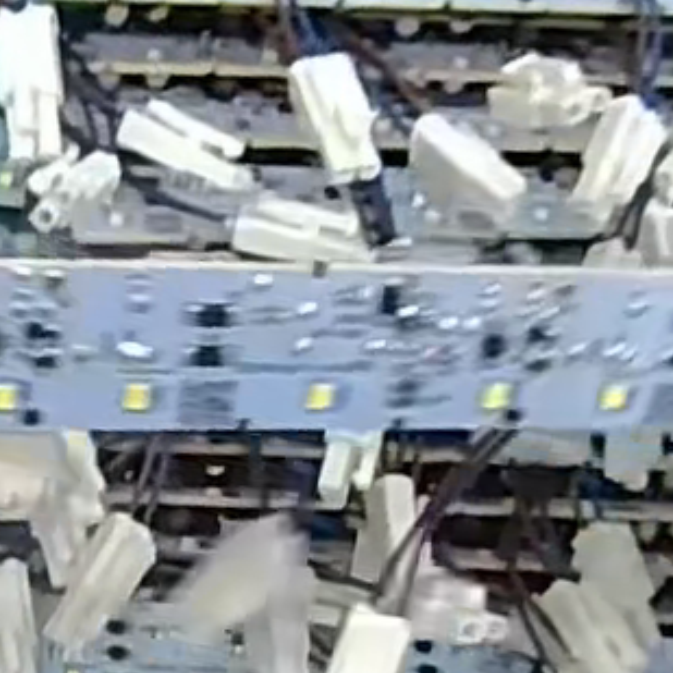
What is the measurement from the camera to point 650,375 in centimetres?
19.2

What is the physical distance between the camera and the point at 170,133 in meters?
0.256

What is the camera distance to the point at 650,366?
0.191 meters

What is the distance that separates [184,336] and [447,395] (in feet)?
0.122

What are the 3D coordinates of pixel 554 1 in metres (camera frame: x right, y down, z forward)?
(0.042, -0.065, 0.288)

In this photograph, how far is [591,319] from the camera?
0.185 metres

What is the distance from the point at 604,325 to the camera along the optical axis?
18.6 centimetres

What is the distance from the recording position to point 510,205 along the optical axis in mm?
253

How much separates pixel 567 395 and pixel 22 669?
114 millimetres

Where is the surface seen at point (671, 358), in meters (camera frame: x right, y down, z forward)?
(0.044, 0.003, 0.191)

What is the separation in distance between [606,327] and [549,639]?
94 millimetres

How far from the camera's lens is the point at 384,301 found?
0.176 metres

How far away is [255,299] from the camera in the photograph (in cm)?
17.2

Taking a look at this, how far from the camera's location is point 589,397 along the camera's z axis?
0.191 metres

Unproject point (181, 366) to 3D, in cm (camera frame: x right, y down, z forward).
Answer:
(-1.9, 0.4, 17.5)
